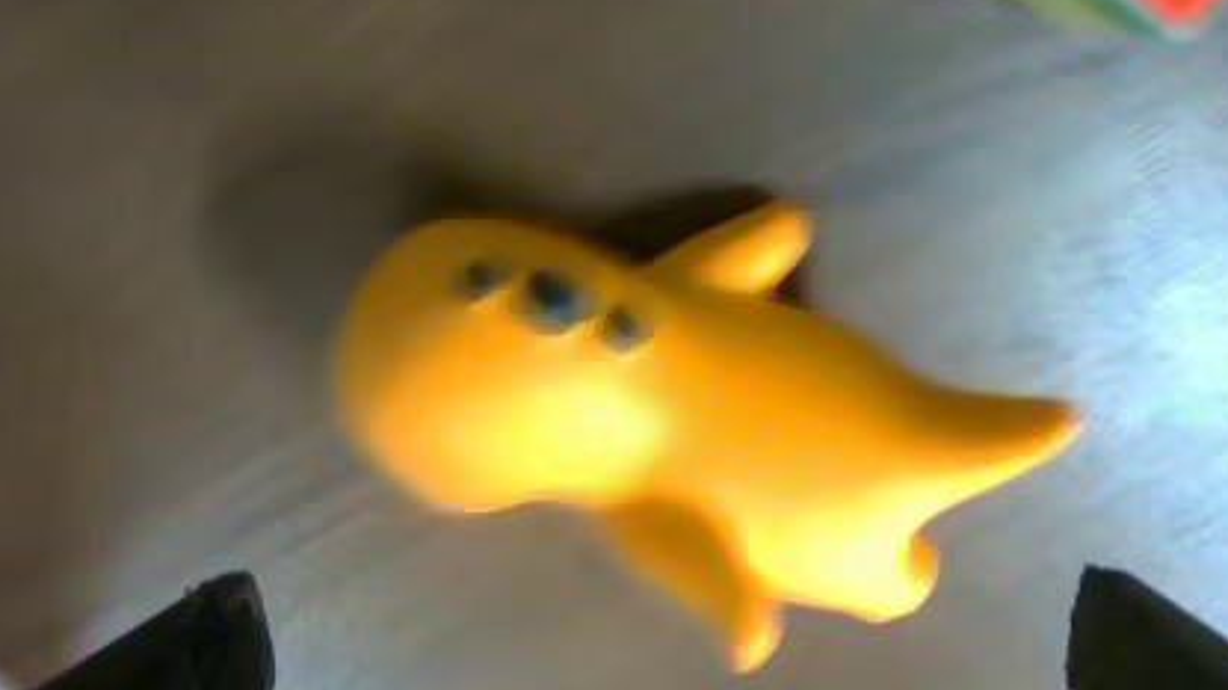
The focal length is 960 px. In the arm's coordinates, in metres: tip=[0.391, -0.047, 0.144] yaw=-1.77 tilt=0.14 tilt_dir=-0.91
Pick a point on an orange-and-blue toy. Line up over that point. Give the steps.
Orange-and-blue toy: pixel (566, 377)
Where the gripper would land: (605, 305)
Offset right in the picture ~ -0.007 m
Offset up in the picture ~ -0.012 m
Picture right, in the arm's axes = (cos(yaw), sin(yaw)) = (cos(-1.77), sin(-1.77)) = (-0.198, -0.980)
Picture up, in the arm's axes = (-sin(yaw), cos(yaw)) = (0.980, -0.198)
Move = offset right * picture right + offset up * picture up = -0.007 * (-0.198, -0.980) + (-0.012) * (0.980, -0.198) = (-0.010, 0.009) m
New position = tip + move = (0.391, -0.047) + (-0.010, 0.009) = (0.381, -0.038) m
Distance to move = sqrt((-0.010)**2 + 0.009**2) = 0.013 m
Lined up before the move (within 0.02 m)? 0.013 < 0.02, so yes
